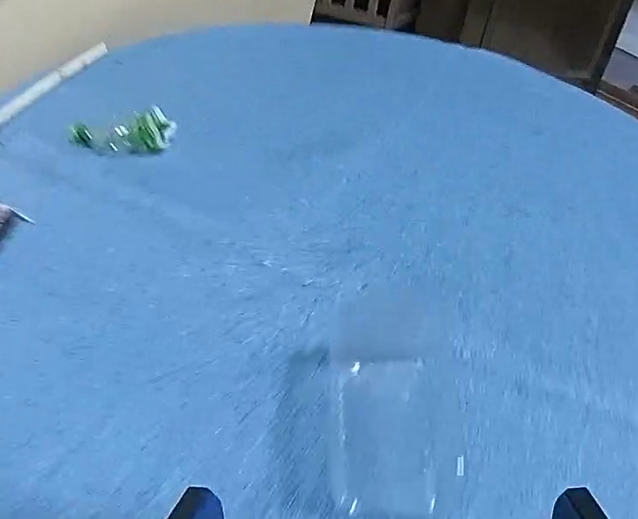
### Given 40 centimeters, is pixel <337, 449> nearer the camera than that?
yes

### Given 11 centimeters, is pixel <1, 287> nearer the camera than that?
no

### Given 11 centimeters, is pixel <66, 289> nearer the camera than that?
no

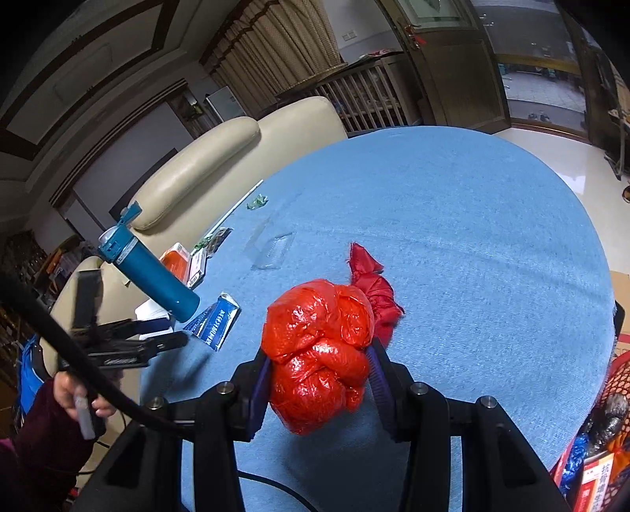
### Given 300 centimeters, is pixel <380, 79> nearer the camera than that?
yes

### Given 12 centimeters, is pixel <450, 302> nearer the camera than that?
no

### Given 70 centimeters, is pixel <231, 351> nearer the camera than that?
yes

